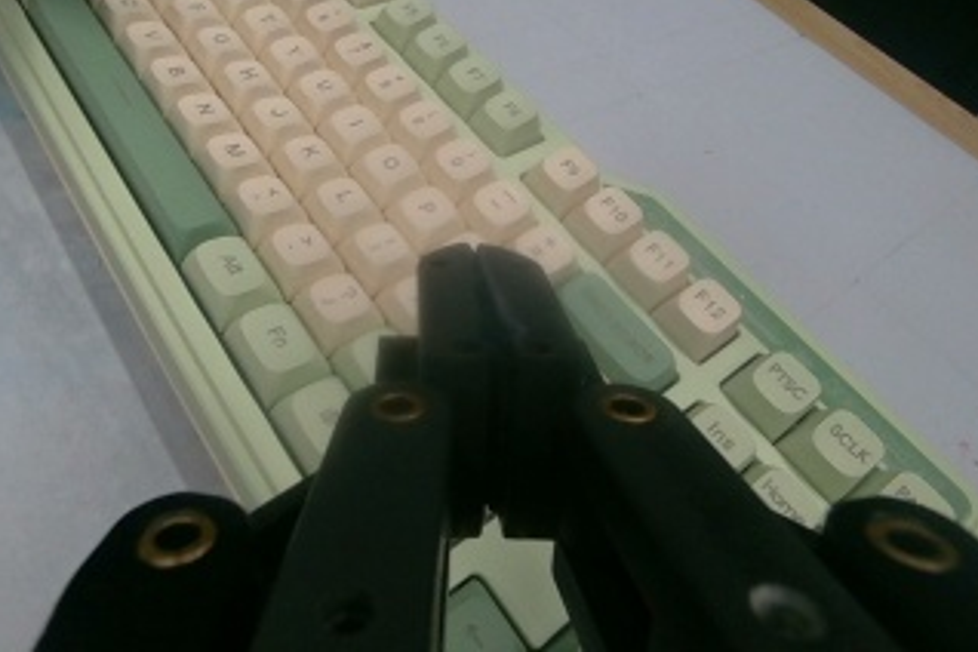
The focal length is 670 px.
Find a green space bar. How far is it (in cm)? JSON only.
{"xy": [182, 210], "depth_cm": 17.2}
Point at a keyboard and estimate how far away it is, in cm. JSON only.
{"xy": [293, 139], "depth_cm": 19.4}
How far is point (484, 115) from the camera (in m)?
0.21
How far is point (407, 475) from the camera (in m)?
0.06
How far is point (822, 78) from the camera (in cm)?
35.2
